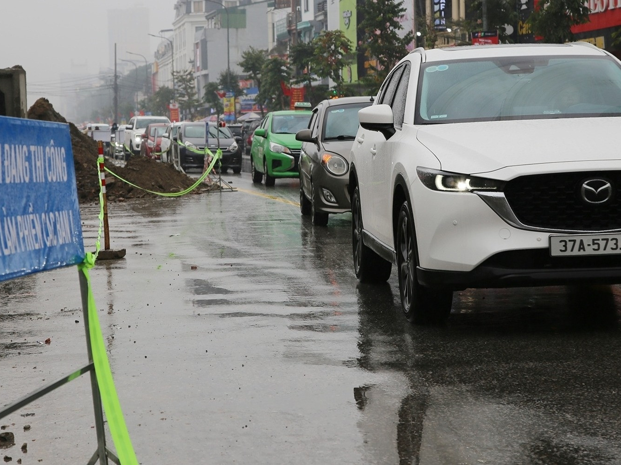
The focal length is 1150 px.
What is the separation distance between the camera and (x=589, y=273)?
6589 mm

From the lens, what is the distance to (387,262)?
31.5 ft

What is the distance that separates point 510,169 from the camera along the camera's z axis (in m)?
6.53

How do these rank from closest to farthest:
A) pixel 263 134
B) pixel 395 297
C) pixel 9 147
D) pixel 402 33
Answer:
1. pixel 9 147
2. pixel 395 297
3. pixel 263 134
4. pixel 402 33

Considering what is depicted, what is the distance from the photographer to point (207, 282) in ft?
33.0

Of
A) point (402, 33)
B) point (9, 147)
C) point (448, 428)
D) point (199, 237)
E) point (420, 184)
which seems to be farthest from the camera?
point (402, 33)

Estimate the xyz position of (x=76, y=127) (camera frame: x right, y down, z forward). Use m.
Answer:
(-7.57, -3.41, 37.22)

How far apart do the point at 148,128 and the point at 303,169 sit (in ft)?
101

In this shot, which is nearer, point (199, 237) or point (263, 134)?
point (199, 237)

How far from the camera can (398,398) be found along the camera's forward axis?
536 cm

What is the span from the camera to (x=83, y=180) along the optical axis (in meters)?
26.6

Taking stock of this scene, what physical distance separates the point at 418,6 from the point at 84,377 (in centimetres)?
6987

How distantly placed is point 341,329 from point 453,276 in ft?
3.33

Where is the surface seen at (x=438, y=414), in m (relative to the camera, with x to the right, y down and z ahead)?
(0.56, 0.80, 5.04)

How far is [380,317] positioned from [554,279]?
1572 mm

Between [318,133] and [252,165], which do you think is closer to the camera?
[318,133]

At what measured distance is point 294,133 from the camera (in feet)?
85.7

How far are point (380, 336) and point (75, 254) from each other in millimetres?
3268

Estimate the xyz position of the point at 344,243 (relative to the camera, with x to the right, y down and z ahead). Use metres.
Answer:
(0.39, 0.13, 13.12)

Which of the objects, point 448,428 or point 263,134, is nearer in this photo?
point 448,428

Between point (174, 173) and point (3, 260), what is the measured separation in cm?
2446

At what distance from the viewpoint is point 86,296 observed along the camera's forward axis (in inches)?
165

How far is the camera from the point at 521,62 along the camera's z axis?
8277 mm
